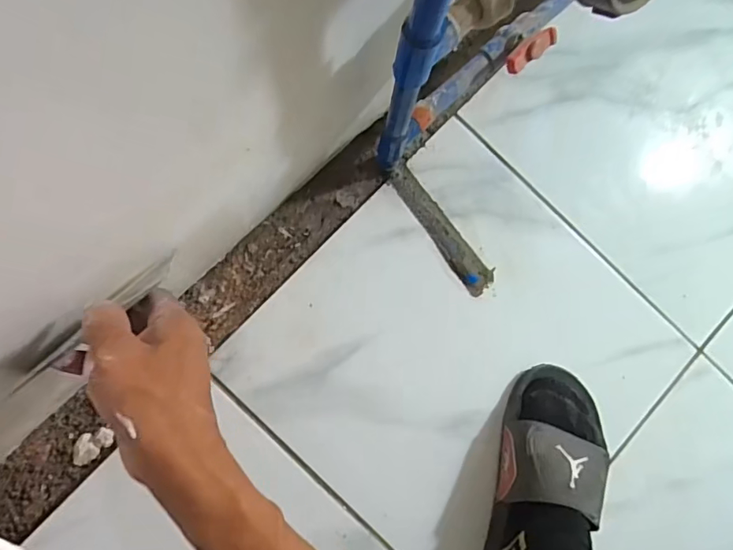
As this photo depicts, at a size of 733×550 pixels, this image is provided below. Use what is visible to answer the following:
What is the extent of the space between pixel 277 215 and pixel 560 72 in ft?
1.22

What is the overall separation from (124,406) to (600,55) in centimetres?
62.9

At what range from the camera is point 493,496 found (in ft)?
1.75

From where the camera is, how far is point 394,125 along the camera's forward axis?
448mm

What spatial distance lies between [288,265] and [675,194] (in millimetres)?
447

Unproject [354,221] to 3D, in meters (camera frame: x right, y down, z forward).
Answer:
(-0.013, -0.060, 0.555)

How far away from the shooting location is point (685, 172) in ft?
1.89

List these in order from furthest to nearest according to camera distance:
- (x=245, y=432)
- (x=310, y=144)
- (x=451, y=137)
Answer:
(x=451, y=137) → (x=245, y=432) → (x=310, y=144)

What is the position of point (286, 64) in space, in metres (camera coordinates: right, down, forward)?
(-0.047, -0.124, 0.295)

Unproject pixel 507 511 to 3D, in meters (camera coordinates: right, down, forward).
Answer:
(0.140, 0.236, 0.501)

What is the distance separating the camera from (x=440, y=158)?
56.9 cm

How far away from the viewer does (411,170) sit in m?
0.56

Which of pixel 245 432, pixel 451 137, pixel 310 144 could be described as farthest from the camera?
pixel 451 137

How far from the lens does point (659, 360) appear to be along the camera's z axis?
0.56 metres

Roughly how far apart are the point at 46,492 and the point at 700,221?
760 millimetres

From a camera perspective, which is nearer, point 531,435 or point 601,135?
point 531,435

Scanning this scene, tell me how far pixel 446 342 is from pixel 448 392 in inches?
2.11

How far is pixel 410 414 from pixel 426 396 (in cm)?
2.5

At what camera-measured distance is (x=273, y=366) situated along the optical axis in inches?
21.04

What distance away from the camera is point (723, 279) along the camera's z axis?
569 millimetres

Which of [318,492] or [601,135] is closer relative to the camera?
[318,492]

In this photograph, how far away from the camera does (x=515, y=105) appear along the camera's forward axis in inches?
22.80
